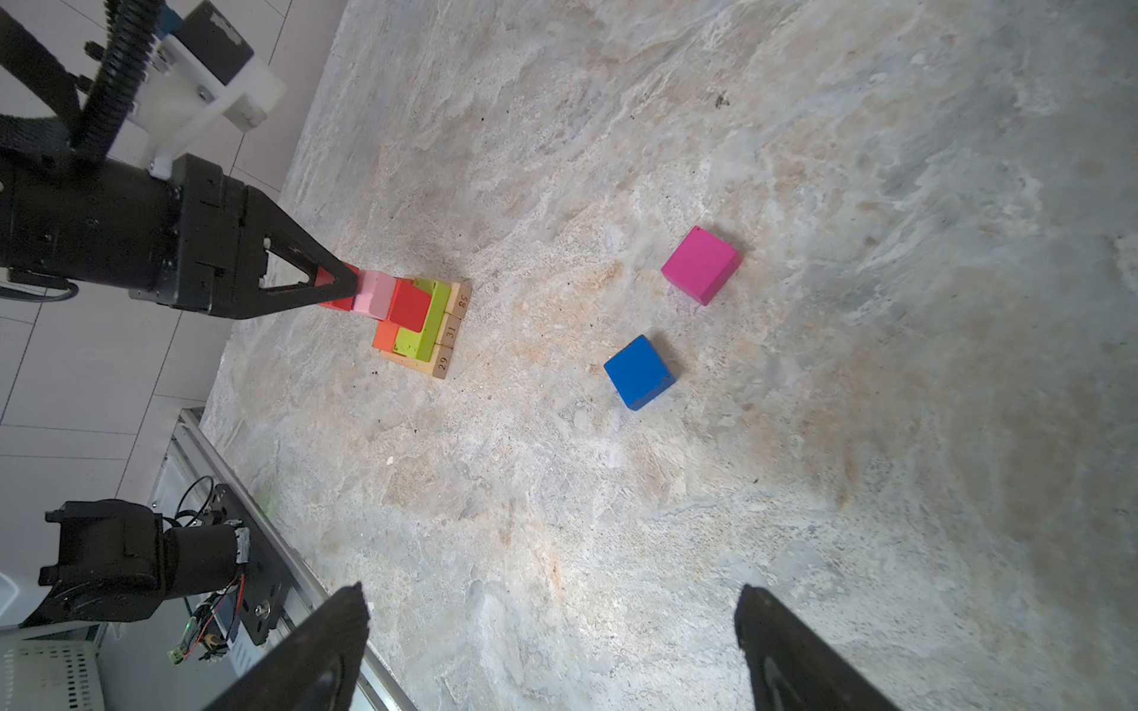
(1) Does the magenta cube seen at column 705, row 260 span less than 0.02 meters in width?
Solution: Nope.
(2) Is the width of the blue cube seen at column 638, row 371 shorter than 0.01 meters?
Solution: Nope.
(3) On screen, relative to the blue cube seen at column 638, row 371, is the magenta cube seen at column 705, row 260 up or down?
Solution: Up.
